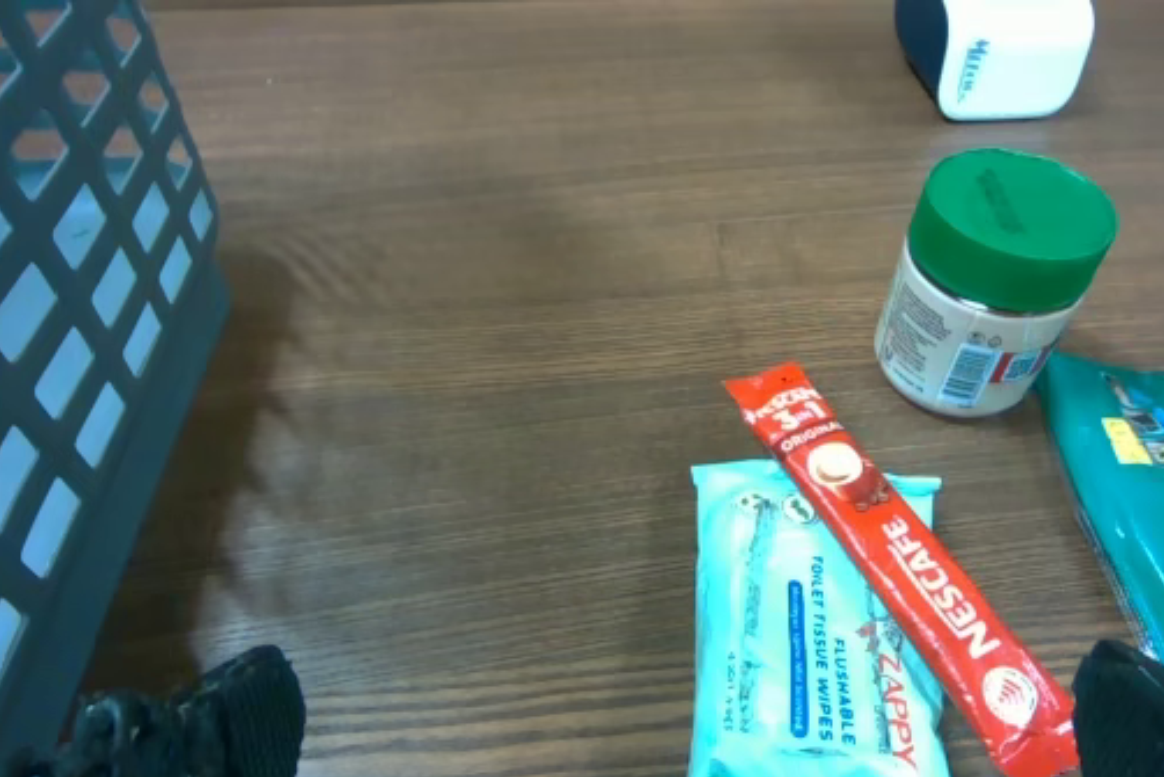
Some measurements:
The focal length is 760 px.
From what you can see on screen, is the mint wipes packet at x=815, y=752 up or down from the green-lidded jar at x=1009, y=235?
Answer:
down
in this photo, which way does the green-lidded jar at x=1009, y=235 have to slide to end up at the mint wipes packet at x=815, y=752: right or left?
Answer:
left
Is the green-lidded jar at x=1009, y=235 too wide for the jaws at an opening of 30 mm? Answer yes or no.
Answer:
yes
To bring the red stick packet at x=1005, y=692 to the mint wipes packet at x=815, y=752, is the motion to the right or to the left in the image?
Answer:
left
